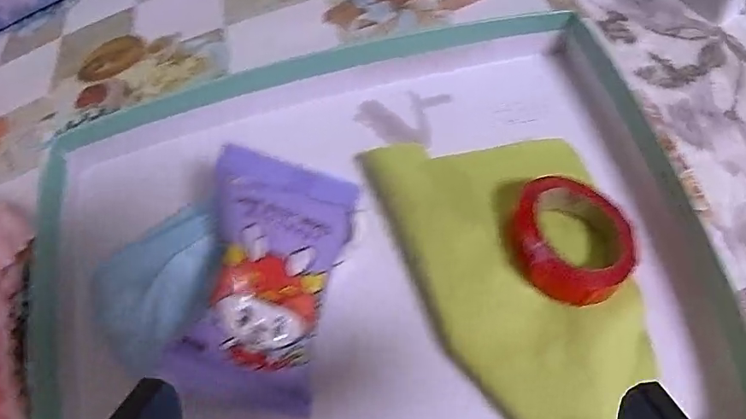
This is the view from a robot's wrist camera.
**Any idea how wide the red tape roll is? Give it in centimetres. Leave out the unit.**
5.5

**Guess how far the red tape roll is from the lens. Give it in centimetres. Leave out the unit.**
19.6

